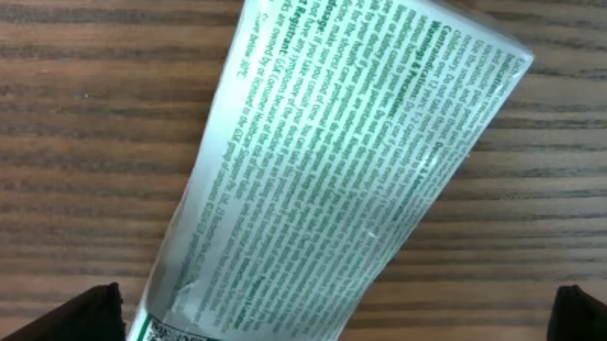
Which is the more faraway one, the surface at x=466, y=282 or the surface at x=228, y=194?
the surface at x=466, y=282

Which is more close to camera, the surface at x=584, y=53 or the surface at x=266, y=147?
the surface at x=266, y=147

Quick one: depth of the surface at x=320, y=303?
approximately 10.9 cm

does the surface at x=560, y=140 exceed 30 cm in distance from the camera
no

